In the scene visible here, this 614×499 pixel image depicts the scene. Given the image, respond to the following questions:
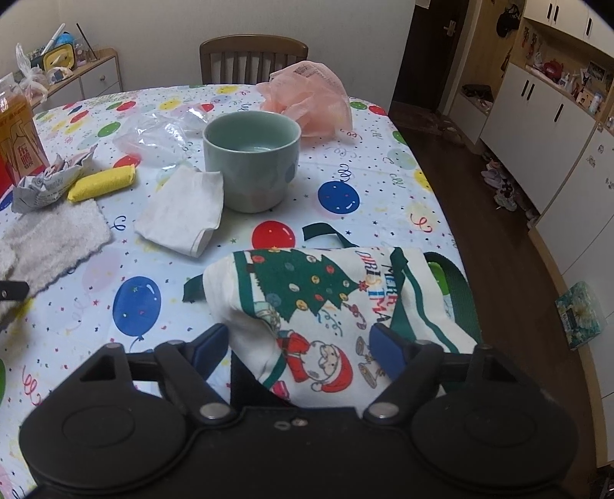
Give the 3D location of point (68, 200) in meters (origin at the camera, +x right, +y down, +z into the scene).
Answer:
(-0.268, -0.071, 0.244)

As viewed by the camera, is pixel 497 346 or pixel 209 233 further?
pixel 497 346

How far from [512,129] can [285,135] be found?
7.126 feet

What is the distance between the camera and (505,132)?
1590mm

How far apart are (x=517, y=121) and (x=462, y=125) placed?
0.755 metres

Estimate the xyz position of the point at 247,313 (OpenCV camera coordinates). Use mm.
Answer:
(-26, 25, 137)

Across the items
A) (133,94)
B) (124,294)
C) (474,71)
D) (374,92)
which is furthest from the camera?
(474,71)

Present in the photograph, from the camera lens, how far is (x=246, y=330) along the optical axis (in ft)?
0.468

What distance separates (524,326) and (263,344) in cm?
144.1

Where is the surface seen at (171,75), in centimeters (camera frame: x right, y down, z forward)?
(-57.0, -81.5, 96.9)

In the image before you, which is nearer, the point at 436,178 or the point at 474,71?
the point at 436,178

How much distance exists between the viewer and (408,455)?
4.6 cm

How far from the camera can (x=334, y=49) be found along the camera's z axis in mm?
923

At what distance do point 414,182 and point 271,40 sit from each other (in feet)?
3.087

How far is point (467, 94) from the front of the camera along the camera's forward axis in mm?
2027

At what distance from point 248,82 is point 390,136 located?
0.904m

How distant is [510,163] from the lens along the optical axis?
1.598 meters

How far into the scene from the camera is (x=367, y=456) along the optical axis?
47mm

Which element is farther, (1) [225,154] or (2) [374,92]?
(2) [374,92]

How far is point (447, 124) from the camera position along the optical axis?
220.7 cm

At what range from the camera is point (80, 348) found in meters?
0.161

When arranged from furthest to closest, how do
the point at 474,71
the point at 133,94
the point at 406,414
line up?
the point at 474,71 > the point at 133,94 > the point at 406,414

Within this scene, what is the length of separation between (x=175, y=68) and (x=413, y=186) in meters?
1.185
